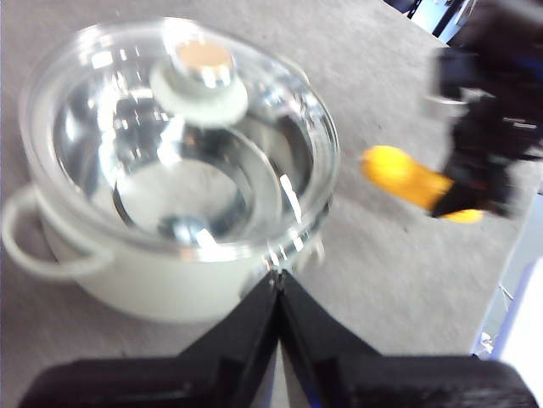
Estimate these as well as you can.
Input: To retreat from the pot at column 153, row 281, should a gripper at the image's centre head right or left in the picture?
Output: right
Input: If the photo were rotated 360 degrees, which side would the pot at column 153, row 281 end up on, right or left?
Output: left
